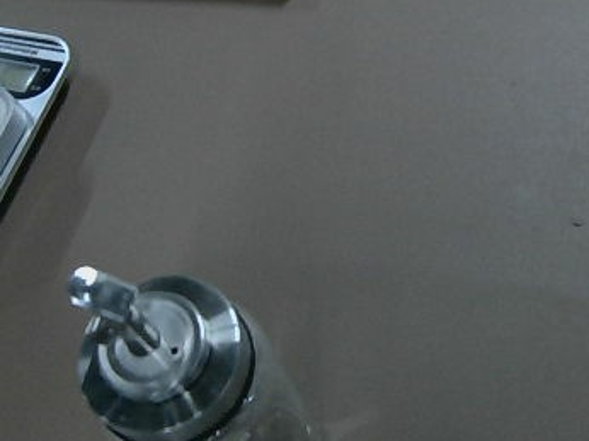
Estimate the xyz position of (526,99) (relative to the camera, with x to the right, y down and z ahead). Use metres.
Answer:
(0.137, -0.072, 0.456)

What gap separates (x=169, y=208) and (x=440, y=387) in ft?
0.605

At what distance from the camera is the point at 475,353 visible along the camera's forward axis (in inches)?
15.42

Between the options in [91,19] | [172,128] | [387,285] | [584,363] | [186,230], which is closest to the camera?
[584,363]

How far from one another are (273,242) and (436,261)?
3.58 inches

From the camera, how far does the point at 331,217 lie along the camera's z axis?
441 mm

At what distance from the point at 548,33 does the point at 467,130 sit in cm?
8.8

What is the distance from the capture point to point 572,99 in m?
0.451

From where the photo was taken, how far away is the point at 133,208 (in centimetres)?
46.4

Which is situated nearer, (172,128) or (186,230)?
(186,230)

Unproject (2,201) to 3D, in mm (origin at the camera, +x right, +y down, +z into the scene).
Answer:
(-172, -11, 481)

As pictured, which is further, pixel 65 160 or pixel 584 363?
pixel 65 160

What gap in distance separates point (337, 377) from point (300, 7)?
0.818ft

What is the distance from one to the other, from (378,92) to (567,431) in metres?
0.222

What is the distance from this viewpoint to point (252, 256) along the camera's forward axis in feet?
1.436

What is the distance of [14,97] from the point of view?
0.489 m

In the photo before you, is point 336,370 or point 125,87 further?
point 125,87

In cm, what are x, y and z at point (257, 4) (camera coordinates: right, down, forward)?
(-2.4, -14.4, 52.3)

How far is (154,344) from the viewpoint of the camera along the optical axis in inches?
9.17

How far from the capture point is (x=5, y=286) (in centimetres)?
45.3

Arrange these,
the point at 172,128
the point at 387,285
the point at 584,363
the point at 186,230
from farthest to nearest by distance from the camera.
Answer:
1. the point at 172,128
2. the point at 186,230
3. the point at 387,285
4. the point at 584,363

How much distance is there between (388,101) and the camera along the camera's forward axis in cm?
47.1

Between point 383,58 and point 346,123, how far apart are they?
5.3cm
